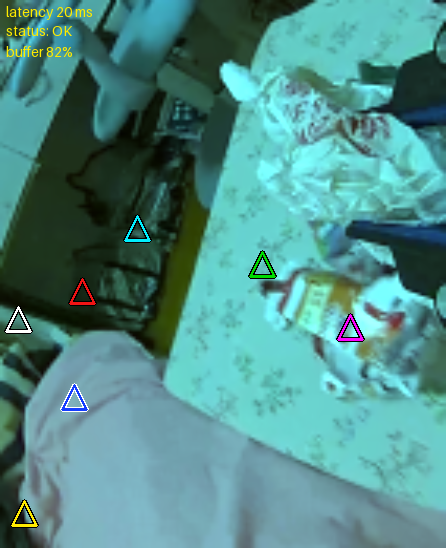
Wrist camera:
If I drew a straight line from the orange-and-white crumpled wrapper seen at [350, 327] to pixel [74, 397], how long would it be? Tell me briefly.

Around 489 millimetres.

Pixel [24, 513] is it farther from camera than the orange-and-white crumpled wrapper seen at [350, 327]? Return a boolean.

true

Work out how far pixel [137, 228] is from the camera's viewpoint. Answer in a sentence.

Pixel [137, 228] sits about 1615 millimetres away.

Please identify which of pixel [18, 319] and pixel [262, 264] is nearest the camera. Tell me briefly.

Pixel [262, 264], I think.

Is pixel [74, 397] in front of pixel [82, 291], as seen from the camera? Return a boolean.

true

